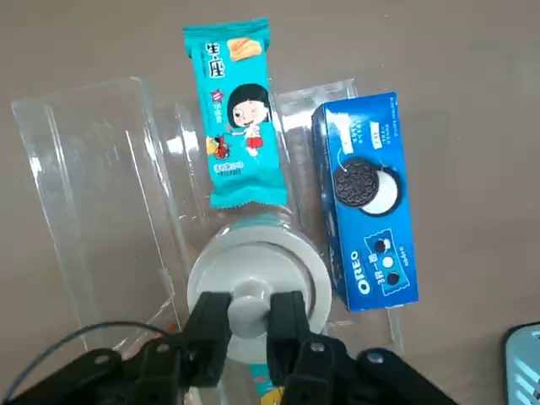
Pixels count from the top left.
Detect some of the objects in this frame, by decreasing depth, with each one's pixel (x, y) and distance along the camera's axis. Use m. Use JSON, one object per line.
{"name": "clear plastic tray", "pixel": [186, 160], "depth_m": 0.338}
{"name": "clear plastic tray", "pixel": [94, 152], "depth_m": 0.333}
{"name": "blue Oreo box", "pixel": [360, 164], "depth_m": 0.262}
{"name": "teal snack packet", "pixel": [229, 60], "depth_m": 0.210}

